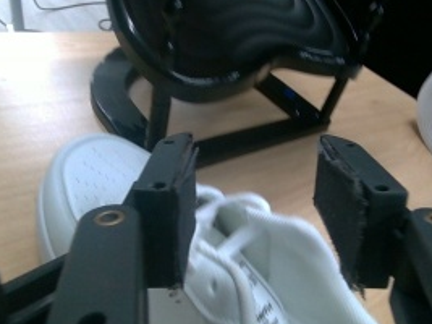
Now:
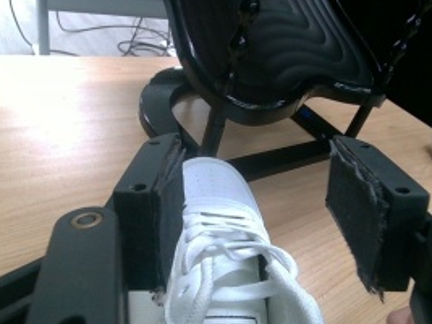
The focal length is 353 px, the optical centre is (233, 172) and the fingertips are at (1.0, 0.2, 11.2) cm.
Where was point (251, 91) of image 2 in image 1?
[200, 64]
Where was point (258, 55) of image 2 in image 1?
[215, 24]
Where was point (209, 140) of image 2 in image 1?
[155, 121]
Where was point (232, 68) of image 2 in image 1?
[171, 38]
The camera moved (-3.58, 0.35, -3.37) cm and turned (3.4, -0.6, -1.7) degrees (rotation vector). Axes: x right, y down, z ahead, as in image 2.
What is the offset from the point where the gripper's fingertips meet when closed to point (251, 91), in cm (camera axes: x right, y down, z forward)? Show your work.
Same point in image 1: (200, 64)
Lens distortion: small
Without the rotation = (200, 64) rotated by (-3.4, 0.6, 1.7) degrees = (207, 86)
Parallax in x = 207 - 251 = -44 px
Pixels from centre = 207 - 233 = -26 px
Depth = (focal length * move right - pixels from centre * move ahead) / parallax = (353 * (-3.58) - (-26) * (-3.37)) / (-44) = (-1263.74 - 87.62) / (-44) = -1351.36 / (-44) = 30.7 cm
Right of the camera = (x - centre x) * depth / focal length = (251 - 233) * 30.7 / 353 = 1.6 cm
Down from the camera = (y - centre y) * depth / focal length = (91 - 172) * 30.7 / 353 = -7.0 cm
Offset = (right, down, depth) - fingertips = (1.6, -7.0, 30.7) - (1.0, 0.2, 11.2) = (0.6, -7.2, 19.5) cm
Would closing now pinch that exact spot? no
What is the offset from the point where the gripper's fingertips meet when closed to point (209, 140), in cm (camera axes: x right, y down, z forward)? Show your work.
Same point in image 1: (155, 121)
Lens distortion: small
Without the rotation = (155, 121) rotated by (-3.4, 0.6, 1.7) degrees = (161, 140)
Parallax in x = 161 - 209 = -48 px
Pixels from centre = 161 - 233 = -72 px
Depth = (focal length * move right - pixels from centre * move ahead) / parallax = (353 * (-3.58) - (-72) * (-3.37)) / (-48) = (-1263.74 - 242.64) / (-48) = -1506.38 / (-48) = 31.4 cm
Right of the camera = (x - centre x) * depth / focal length = (209 - 233) * 31.4 / 353 = -2.1 cm
Down from the camera = (y - centre y) * depth / focal length = (140 - 172) * 31.4 / 353 = -2.8 cm
Offset = (right, down, depth) - fingertips = (-2.1, -2.8, 31.4) - (1.0, 0.2, 11.2) = (-3.1, -3.0, 20.2) cm
Would closing now pinch that exact spot? no
